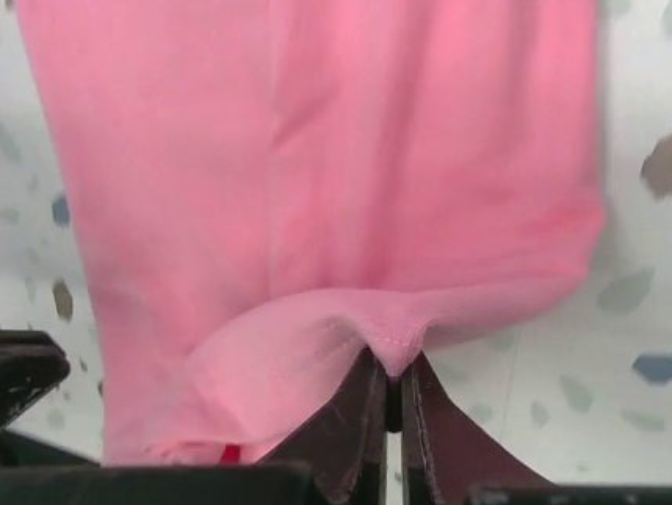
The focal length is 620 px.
Depth of the surface at x=325, y=16 from the viewer?
20.9 centimeters
Depth of the surface at x=466, y=367 from the viewer?
22.2 centimeters
Depth of the surface at x=422, y=5 from the viewer?
19.2 centimeters
Depth of the surface at x=475, y=226 from the viewer?
20.3 centimeters
Depth of the surface at x=412, y=439 from the viewer?
8.7 centimeters
Depth of the surface at x=406, y=24 from the viewer?
19.5 centimeters
